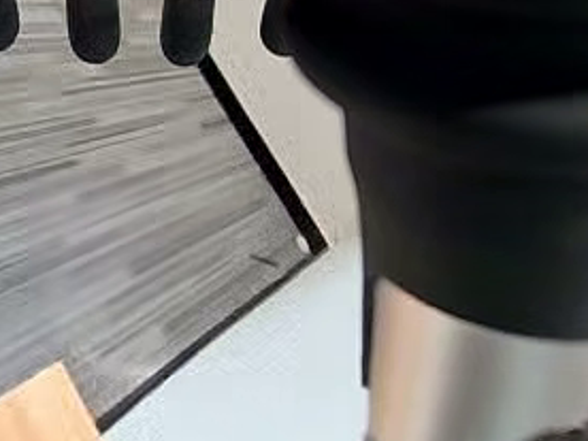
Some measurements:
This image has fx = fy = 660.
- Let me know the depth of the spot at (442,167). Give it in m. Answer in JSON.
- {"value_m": 0.064}
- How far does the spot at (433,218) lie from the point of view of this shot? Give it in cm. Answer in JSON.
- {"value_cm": 6.9}
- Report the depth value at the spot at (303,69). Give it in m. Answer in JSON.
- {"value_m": 0.071}
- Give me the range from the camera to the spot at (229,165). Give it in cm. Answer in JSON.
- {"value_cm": 139.6}
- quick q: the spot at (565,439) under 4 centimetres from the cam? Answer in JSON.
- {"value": false}
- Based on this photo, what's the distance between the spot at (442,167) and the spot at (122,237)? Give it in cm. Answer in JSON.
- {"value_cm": 104.2}
